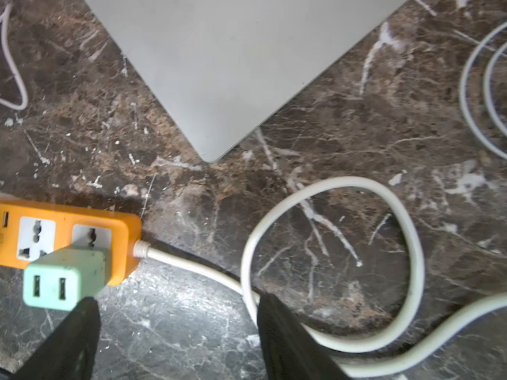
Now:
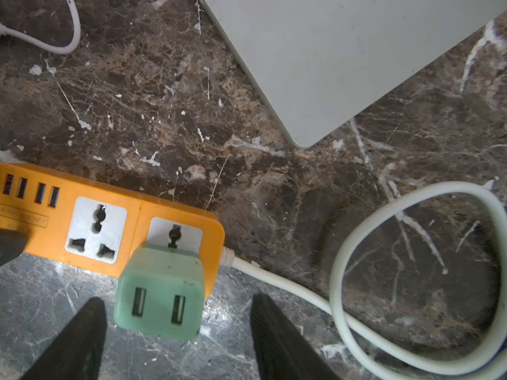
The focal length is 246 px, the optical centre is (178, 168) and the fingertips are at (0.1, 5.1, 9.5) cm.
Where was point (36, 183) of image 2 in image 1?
out of view
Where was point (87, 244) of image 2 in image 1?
[31, 251]
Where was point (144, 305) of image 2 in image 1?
[40, 288]
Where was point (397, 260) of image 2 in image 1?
[310, 255]
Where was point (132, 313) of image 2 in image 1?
[33, 294]
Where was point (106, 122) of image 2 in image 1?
[60, 156]
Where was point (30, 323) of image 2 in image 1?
[15, 318]
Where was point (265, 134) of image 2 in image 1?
[184, 153]
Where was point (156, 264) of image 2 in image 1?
[54, 258]
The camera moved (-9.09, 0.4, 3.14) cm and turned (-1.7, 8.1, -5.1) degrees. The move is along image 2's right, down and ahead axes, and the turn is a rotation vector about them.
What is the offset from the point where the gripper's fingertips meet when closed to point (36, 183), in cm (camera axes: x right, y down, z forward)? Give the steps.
Same point in image 1: out of view, so can't triangulate
Depth by eye ≈ 15.9 cm
Right of the camera = (x - centre x) * depth / focal length = (36 - 178) * 15.9 / 246 = -9.2 cm
Down from the camera = (y - centre y) * depth / focal length = (183 - 168) * 15.9 / 246 = 1.0 cm
Offset = (right, down, depth) - fingertips = (-9.2, 1.0, 15.9) - (0.1, 5.1, 9.5) = (-9.3, -4.1, 6.4) cm
If I closed now, would that point be between the fingertips? no
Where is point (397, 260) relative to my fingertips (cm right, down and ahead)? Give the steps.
Same point in image 1: (310, 255)
Lens distortion: small
Without the rotation = (310, 255) rotated by (1.7, -8.1, 5.1) degrees = (260, 251)
Shift in x = 260 - 397 = -137 px
Pixels from centre = 260 - 178 = 82 px
Depth = (focal length * move right - pixels from centre * move ahead) / shift = (246 * (-9.09) - 82 * 3.14) / (-137) = (-2236.14 - 257.48) / (-137) = -2493.62 / (-137) = 18.2 cm
Right of the camera ≈ 16.2 cm
Down from the camera ≈ 6.4 cm
Offset = (right, down, depth) - fingertips = (16.2, 6.4, 18.2) - (0.1, 5.1, 9.5) = (16.1, 1.3, 8.7) cm
If I closed now, would that point be between the fingertips? no
